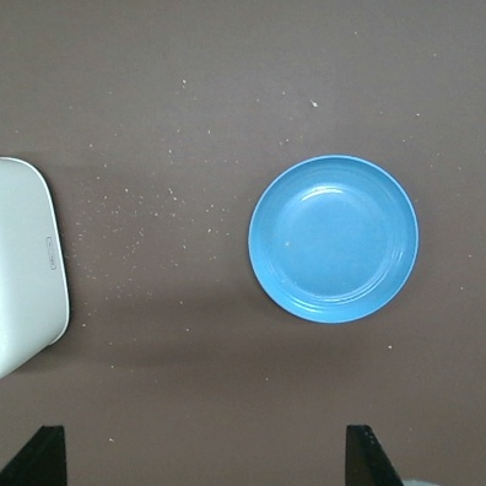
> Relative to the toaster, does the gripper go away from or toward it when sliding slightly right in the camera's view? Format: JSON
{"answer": "away from"}
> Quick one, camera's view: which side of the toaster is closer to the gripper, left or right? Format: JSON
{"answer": "right"}
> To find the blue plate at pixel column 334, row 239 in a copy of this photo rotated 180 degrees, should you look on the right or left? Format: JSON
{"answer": "left"}
